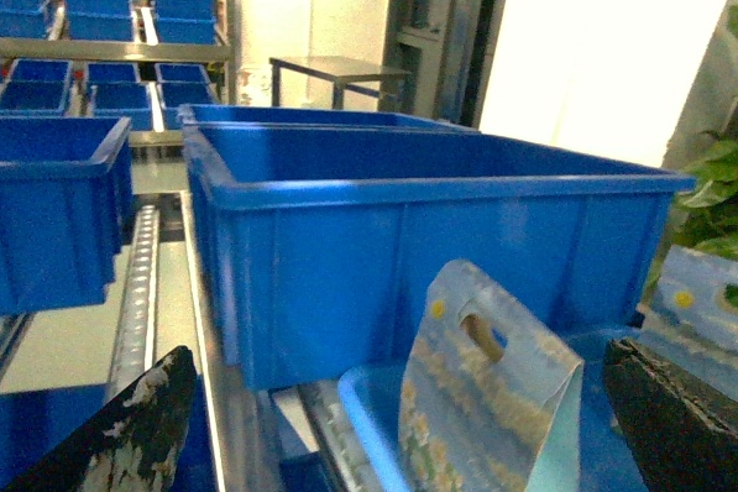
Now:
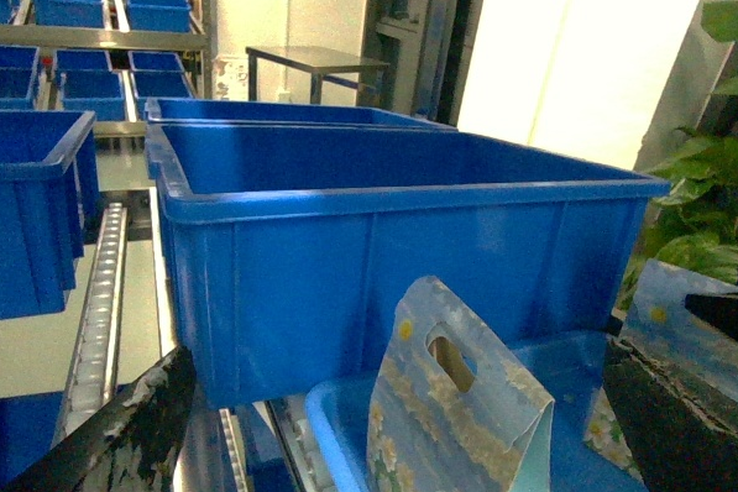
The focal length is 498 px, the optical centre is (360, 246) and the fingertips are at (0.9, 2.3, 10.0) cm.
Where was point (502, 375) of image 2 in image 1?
[532, 343]
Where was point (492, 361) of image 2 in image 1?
[522, 332]
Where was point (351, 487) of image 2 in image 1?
[385, 462]
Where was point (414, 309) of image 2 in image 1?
[446, 290]
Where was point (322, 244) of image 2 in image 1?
[355, 232]
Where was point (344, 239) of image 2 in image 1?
[376, 228]
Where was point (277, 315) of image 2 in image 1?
[313, 300]
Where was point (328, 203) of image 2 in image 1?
[361, 192]
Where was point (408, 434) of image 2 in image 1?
[440, 408]
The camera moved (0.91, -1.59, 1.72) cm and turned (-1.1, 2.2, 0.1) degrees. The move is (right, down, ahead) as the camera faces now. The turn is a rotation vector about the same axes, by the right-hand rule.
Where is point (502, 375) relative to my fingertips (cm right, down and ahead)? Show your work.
In image 1: (532, 343)
Lens distortion: small
Without the rotation = (532, 343) rotated by (1.1, -2.2, -0.1) degrees = (510, 332)
Disparity in y = 332 - 375 = -43 px
Pixels from centre = 332 - 246 = 86 px
Depth = (focal length × move down - pixels from centre × move ahead) / disparity = (498 × (-1.59) - 86 × 1.72) / (-43) = (-791.82 - 147.92) / (-43) = -939.74 / (-43) = 21.9 cm
Right of the camera = (x - centre x) × depth / focal length = (502 - 360) × 21.9 / 498 = 6.2 cm
Down from the camera = (y - centre y) × depth / focal length = (375 - 246) × 21.9 / 498 = 5.7 cm
From the fingertips = (right, down, depth) - fingertips = (6.2, 5.7, 21.9) - (0.9, 2.3, 10.0) = (5.3, 3.4, 11.9) cm
Would the fingertips close on that exact spot? no
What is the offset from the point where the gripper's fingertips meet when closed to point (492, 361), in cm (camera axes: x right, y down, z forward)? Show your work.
In image 1: (522, 332)
Lens distortion: small
Without the rotation = (522, 332) rotated by (1.1, -2.2, -0.1) degrees = (501, 321)
Disparity in y = 321 - 361 = -40 px
Pixels from centre = 321 - 246 = 75 px
Depth = (focal length × move down - pixels from centre × move ahead) / disparity = (498 × (-1.59) - 75 × 1.72) / (-40) = (-791.82 - 129) / (-40) = -920.82 / (-40) = 23.0 cm
Right of the camera = (x - centre x) × depth / focal length = (492 - 360) × 23.0 / 498 = 6.1 cm
Down from the camera = (y - centre y) × depth / focal length = (361 - 246) × 23.0 / 498 = 5.3 cm
From the fingertips = (right, down, depth) - fingertips = (6.1, 5.3, 23.0) - (0.9, 2.3, 10.0) = (5.2, 3.0, 13.0) cm
Would the fingertips close on that exact spot? no
